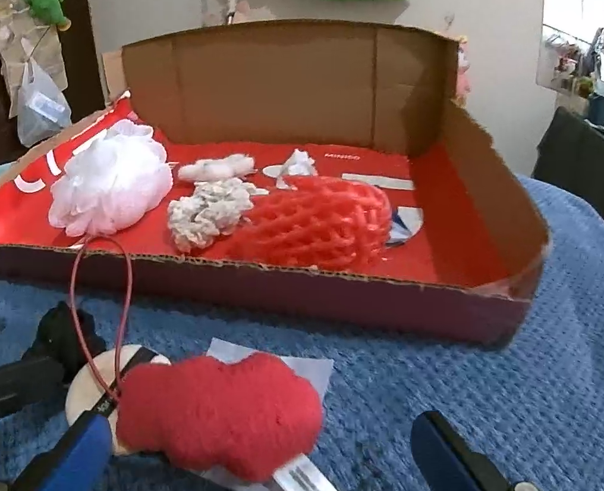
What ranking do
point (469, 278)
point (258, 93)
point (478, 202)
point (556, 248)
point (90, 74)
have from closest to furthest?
point (469, 278) → point (478, 202) → point (556, 248) → point (258, 93) → point (90, 74)

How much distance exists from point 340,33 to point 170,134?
22.1 centimetres

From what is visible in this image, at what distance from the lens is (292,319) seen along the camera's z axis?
17.6 centimetres

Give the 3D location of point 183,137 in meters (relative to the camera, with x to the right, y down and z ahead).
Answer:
(-0.132, -0.129, 0.397)

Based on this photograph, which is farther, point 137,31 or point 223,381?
point 137,31

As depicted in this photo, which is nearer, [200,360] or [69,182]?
[200,360]

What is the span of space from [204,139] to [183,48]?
111 mm

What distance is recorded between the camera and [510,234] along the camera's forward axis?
0.16m

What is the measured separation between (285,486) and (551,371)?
5.84 inches

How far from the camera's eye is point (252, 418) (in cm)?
10.2

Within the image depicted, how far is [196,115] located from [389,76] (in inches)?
8.23

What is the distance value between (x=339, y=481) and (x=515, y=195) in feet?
0.50

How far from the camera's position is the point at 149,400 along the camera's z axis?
0.11 meters

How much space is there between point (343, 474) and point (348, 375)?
0.05 m

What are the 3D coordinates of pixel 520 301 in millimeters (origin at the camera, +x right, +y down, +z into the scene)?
(94, 19, 135)

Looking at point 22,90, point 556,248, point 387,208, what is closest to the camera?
point 387,208

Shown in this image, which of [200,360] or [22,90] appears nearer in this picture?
[200,360]

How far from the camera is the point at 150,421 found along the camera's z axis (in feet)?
0.34

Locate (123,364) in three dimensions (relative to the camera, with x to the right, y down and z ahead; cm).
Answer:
(-7.8, 5.1, 14.0)

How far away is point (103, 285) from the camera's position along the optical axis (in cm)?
18.5

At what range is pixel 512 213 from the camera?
163 mm

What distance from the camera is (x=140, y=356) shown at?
0.14 metres

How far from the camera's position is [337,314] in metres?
0.16
